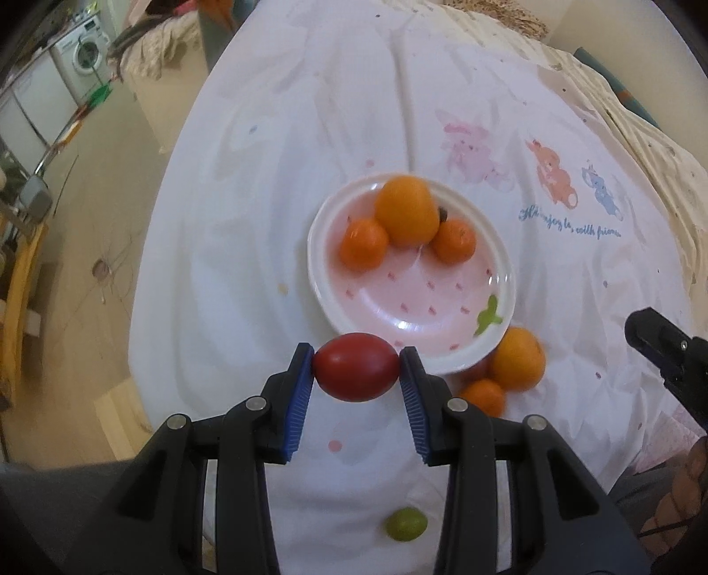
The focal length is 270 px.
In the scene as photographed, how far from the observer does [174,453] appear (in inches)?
2.00

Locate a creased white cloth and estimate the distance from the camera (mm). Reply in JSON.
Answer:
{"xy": [309, 155], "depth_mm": 264}

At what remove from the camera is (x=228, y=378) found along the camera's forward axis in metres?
0.172

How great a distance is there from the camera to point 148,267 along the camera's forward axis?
215mm

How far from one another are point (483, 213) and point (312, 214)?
179mm

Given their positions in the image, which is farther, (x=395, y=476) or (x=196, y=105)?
(x=196, y=105)

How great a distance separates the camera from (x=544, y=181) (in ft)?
1.062

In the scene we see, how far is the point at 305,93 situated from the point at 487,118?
0.293 m

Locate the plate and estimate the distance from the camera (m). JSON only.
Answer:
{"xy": [459, 358], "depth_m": 0.202}

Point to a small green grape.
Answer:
[405, 524]

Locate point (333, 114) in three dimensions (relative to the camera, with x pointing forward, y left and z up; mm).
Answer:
(291, 27, 210)

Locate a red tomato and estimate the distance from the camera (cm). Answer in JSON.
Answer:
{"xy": [357, 367], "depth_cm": 10.7}

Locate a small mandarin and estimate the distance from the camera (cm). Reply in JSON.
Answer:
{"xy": [483, 397], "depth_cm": 18.8}

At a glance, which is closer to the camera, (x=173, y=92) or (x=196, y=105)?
(x=196, y=105)

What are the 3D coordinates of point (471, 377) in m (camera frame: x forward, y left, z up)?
(0.209, -0.099, -0.080)

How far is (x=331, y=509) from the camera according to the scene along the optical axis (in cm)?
15.1

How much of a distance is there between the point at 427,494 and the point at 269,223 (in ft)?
0.860

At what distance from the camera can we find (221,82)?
24.0cm

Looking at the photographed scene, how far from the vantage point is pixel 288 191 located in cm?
23.3

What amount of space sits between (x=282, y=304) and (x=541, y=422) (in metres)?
0.180

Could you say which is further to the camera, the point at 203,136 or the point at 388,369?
the point at 203,136

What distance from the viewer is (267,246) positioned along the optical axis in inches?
8.06
